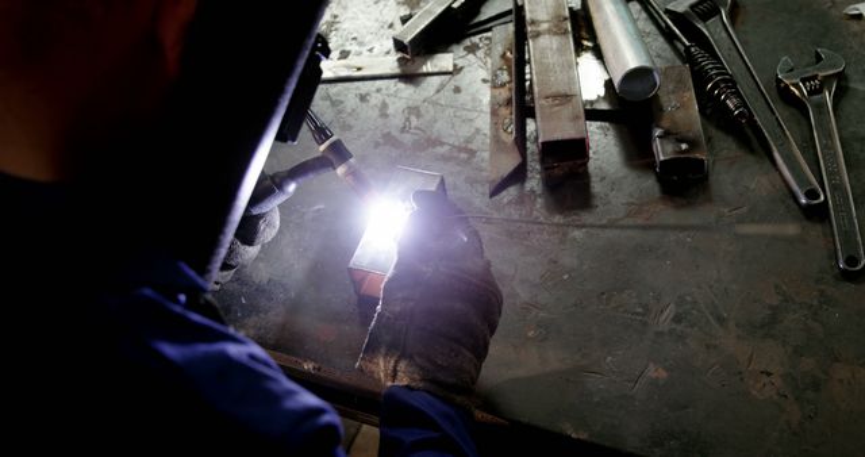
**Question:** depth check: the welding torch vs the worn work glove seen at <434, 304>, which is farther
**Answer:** welding torch

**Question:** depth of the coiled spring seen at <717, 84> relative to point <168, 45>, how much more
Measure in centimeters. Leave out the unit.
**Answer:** 33.3

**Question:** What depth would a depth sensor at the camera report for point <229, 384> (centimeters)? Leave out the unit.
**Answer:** 38.9

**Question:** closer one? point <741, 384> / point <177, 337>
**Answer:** point <177, 337>

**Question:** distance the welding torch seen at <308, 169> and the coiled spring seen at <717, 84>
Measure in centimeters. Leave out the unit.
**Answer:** 43.4

